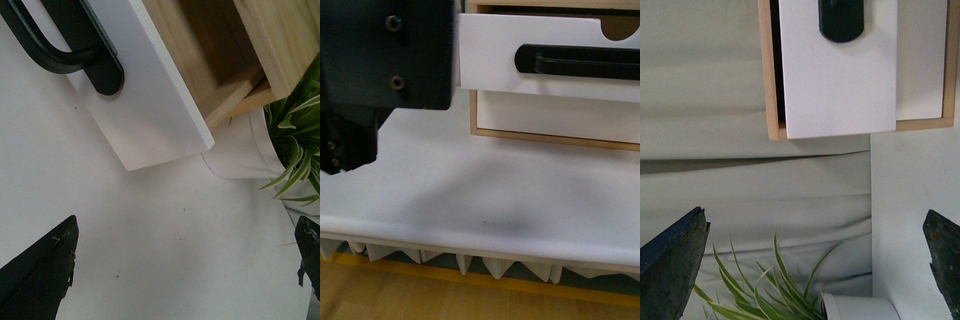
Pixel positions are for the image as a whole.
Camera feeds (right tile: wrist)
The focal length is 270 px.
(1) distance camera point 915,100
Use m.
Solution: 0.295 metres
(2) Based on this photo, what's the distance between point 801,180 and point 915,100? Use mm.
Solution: 305 millimetres
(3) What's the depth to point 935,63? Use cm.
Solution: 29.1 centimetres
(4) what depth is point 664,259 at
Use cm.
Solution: 7.0 centimetres
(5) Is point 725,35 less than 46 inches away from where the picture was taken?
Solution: yes
